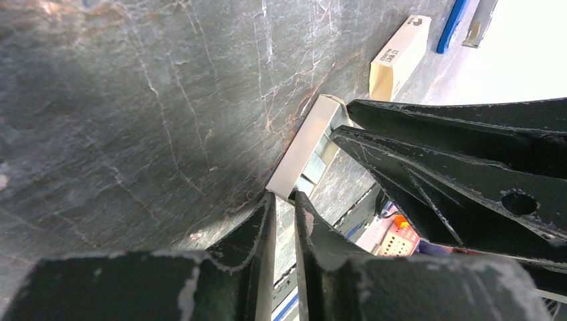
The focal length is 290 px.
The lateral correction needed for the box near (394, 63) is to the right.
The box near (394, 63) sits 17.4 centimeters from the camera.
